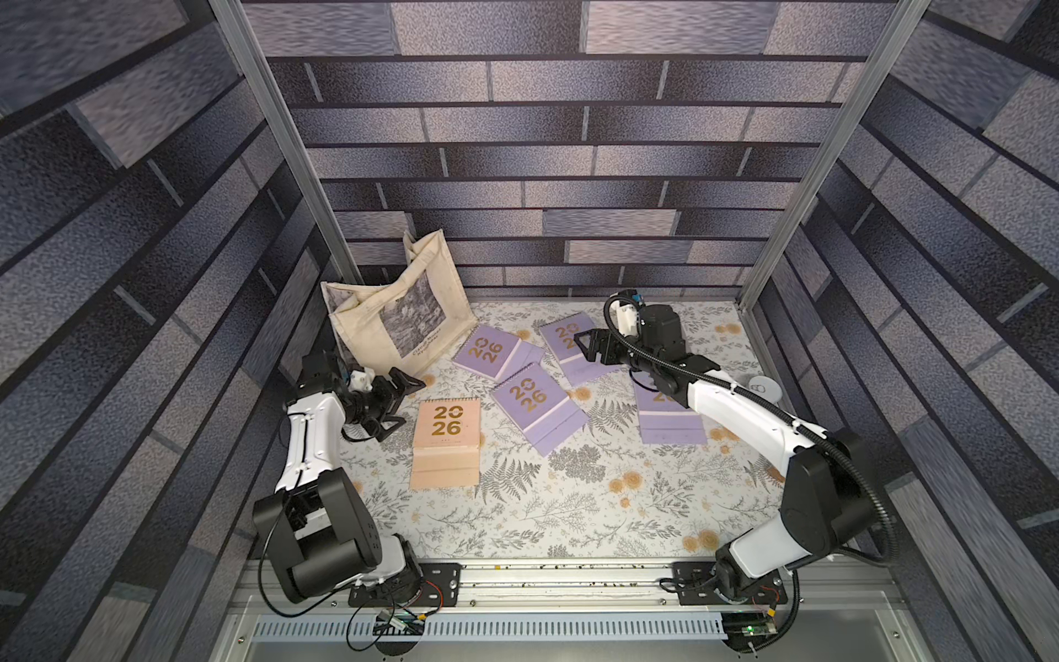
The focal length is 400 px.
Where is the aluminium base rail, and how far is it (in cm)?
(455, 596), 74.4 cm
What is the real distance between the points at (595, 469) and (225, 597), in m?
0.739
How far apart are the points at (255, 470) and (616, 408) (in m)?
0.791
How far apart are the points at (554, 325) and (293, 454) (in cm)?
78.1
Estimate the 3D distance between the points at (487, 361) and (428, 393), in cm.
17.3
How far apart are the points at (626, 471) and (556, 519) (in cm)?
18.9
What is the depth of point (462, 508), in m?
0.851
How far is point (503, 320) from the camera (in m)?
1.191
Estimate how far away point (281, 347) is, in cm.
87.6
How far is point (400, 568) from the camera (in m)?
0.635
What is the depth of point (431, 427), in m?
0.941
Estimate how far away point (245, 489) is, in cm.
77.2
